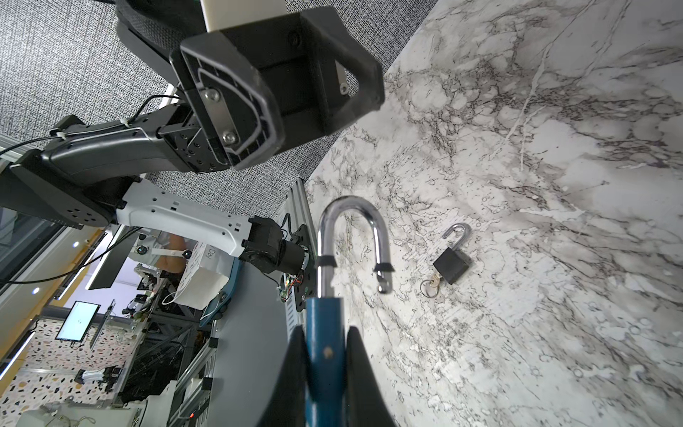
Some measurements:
Which is nearer in depth, the spot at pixel (56, 195) or the spot at pixel (316, 401)?
Answer:
the spot at pixel (316, 401)
Which is nearer in depth, the spot at pixel (425, 117) or the spot at pixel (100, 210)?
Answer:
the spot at pixel (100, 210)
Which is nearer in depth, the spot at pixel (510, 104) or the spot at pixel (329, 346)?
Answer:
the spot at pixel (329, 346)
Find the depth of the spot at pixel (107, 62).
Answer:
approx. 53 centimetres
